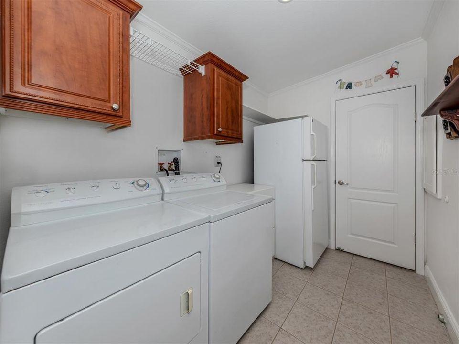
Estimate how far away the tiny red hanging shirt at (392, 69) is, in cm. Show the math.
Edge pixels: (394, 61), (394, 77)
Actual size: about 19.1 cm
Size in the image = 77 - 61 = 16 px
Focal length: about 180 px
Distance = focal length * actual size / size in the image = 180 * 19.1 / 16 = 214.9 cm
